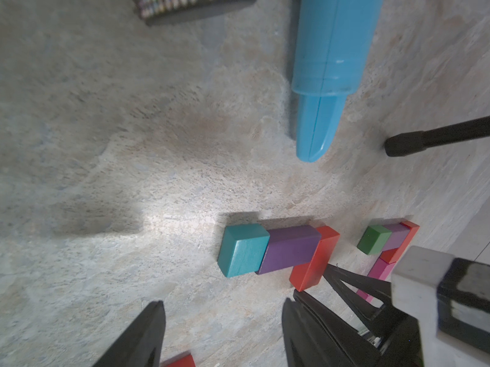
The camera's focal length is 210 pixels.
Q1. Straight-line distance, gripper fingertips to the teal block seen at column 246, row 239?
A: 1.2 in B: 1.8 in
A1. B

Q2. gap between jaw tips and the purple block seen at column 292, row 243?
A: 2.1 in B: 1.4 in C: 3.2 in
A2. C

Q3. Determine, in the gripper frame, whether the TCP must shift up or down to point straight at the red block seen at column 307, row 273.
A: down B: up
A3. A

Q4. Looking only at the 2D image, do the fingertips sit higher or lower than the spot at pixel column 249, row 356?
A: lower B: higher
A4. B

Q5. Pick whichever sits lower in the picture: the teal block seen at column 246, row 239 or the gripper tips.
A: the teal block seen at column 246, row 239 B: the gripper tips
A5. B

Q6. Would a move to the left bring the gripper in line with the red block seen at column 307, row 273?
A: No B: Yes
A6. A

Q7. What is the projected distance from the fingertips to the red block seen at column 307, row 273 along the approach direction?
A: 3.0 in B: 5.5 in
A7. A

